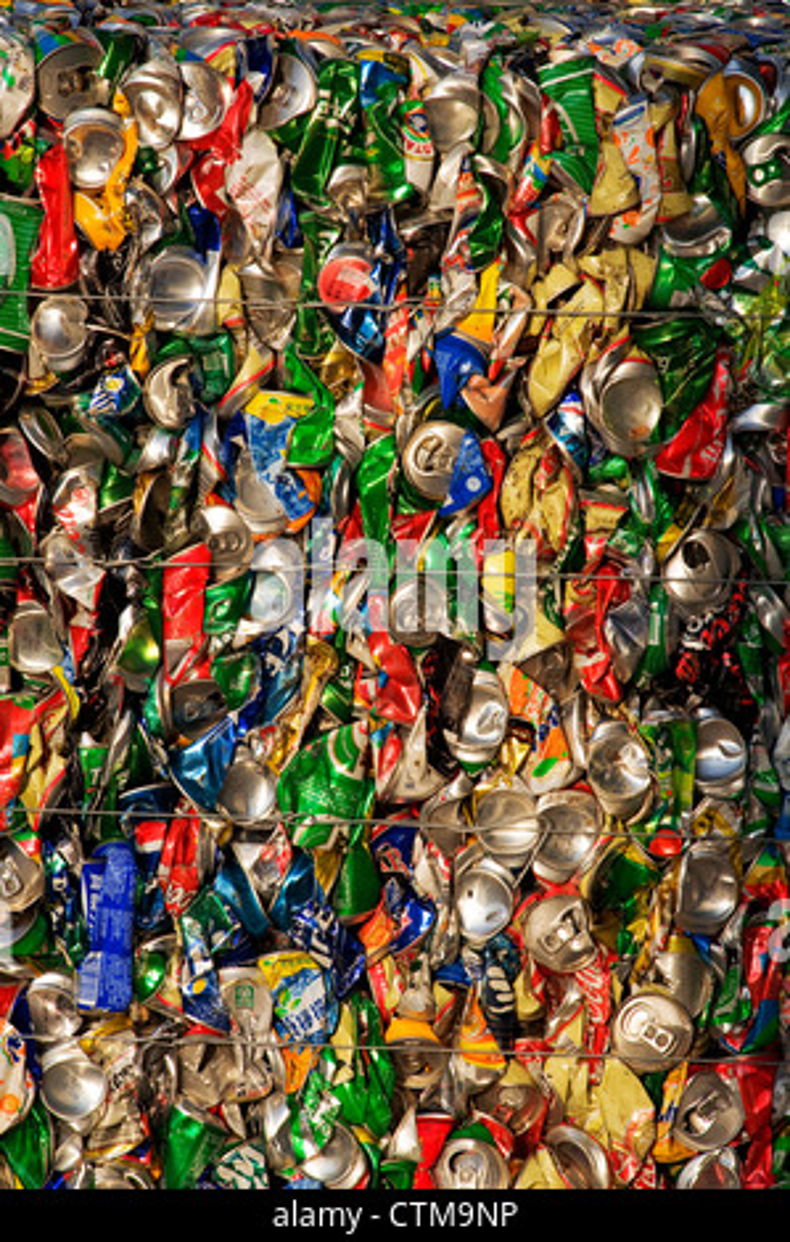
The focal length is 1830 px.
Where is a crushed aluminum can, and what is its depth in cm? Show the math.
Pixel: (619, 770)
Endpoints: (606, 722), (630, 817)
Span in the image = sqrt((630 - 606)**2 + (817 - 722)**2) = 98 px
Actual span ~ 6.3 cm
Distance from the camera = focal length * actual span / span in the image = 1830 * 6.3 / 98 = 117.6 cm
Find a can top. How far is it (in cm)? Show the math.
Pixel: (653, 1031)
Endpoints: (638, 1071), (667, 994)
Span in the image = sqrt((667 - 638)**2 + (1071 - 994)**2) = 82 px
Actual span ~ 5.3 cm
Distance from the camera = focal length * actual span / span in the image = 1830 * 5.3 / 82 = 118.3 cm
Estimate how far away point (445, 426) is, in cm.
116.1
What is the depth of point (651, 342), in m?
1.170
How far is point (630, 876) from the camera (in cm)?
118.7
